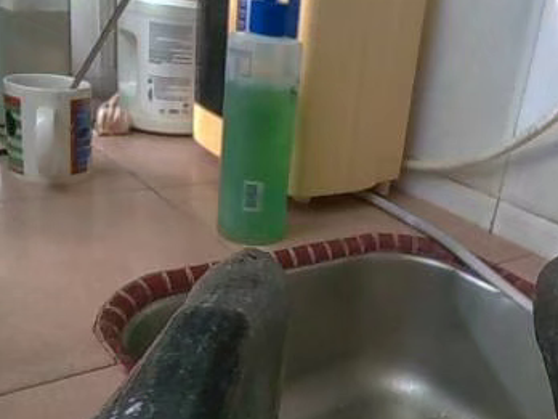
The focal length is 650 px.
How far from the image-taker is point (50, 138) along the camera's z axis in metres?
0.625

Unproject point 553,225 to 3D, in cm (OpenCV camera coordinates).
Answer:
(26.3, 1.5, 58.4)

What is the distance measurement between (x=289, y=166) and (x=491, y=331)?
9.00 inches

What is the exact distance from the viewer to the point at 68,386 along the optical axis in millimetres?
363

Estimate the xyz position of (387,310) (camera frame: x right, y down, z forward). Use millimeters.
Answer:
(104, 97, 605)

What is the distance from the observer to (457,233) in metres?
0.635

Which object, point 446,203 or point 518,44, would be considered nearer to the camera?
point 518,44

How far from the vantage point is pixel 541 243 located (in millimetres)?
597

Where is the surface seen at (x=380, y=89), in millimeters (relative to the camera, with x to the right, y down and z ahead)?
(104, -121, 645)

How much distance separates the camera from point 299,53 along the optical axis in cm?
52.7

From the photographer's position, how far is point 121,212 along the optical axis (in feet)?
1.991

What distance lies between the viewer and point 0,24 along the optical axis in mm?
794

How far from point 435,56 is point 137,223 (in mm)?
354

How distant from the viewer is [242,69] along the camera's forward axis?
1.712 feet

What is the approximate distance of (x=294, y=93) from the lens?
1.753ft

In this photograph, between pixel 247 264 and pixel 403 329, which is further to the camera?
pixel 403 329

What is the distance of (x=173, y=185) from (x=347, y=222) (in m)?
0.185

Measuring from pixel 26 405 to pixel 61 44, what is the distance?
0.599m

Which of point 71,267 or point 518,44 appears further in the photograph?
point 518,44

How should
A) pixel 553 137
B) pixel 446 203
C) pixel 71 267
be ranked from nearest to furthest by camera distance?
pixel 71 267 < pixel 553 137 < pixel 446 203

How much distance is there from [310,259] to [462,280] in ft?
0.460

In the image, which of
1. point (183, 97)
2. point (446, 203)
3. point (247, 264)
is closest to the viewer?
point (247, 264)

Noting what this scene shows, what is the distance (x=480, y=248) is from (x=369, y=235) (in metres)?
0.110
